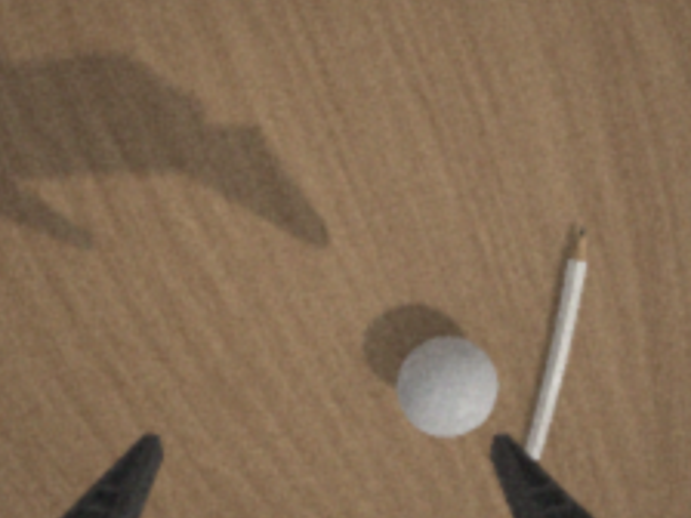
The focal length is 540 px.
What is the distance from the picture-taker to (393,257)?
0.690 ft

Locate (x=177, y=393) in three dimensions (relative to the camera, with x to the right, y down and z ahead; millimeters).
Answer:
(-74, 60, 227)

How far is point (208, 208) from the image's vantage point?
0.201m

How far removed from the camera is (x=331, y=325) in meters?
0.219

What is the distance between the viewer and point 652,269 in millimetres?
219

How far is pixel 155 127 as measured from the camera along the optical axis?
190mm

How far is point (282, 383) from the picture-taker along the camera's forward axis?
22.7cm

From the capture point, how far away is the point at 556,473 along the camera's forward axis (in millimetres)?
253

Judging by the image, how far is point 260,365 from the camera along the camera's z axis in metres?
0.223

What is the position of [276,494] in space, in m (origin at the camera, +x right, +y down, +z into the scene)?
(-0.033, 0.116, 0.248)
